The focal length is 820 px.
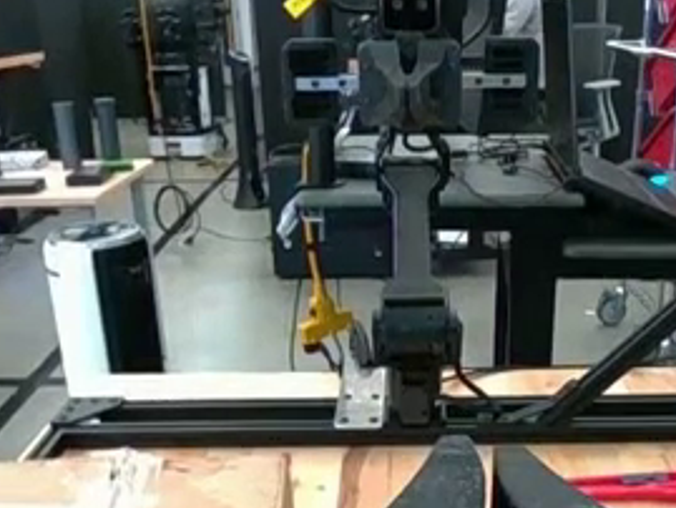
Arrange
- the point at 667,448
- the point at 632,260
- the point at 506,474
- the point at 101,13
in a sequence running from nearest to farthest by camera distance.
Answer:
the point at 506,474 < the point at 667,448 < the point at 632,260 < the point at 101,13

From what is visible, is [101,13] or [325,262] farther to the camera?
[101,13]

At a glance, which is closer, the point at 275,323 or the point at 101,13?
the point at 275,323

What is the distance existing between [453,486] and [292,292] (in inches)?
143.23

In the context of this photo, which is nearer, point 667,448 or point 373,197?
point 667,448

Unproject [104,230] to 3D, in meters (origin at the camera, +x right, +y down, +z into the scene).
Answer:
(-0.389, -0.037, 1.415)

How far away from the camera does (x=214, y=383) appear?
965mm

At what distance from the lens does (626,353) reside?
79.1 cm

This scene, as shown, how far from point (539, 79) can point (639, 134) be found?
2.445m

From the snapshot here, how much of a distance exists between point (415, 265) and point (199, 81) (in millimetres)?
4672

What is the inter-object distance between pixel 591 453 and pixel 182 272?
342.5 centimetres

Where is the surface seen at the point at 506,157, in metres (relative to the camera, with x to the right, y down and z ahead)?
(0.312, -0.176, 1.502)

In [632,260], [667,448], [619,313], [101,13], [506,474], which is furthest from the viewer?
[101,13]

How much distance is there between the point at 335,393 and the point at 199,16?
181.53 inches

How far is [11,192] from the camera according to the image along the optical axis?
8.310ft

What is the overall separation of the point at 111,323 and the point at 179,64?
4.096 m

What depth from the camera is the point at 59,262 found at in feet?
4.438

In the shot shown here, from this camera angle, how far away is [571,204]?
1.254 meters

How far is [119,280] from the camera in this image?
1.366 metres

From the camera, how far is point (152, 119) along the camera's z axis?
17.461 ft

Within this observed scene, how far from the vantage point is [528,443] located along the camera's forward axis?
813 millimetres

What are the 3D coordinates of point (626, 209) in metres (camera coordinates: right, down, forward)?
(0.461, -0.070, 1.272)

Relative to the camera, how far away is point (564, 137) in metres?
1.351
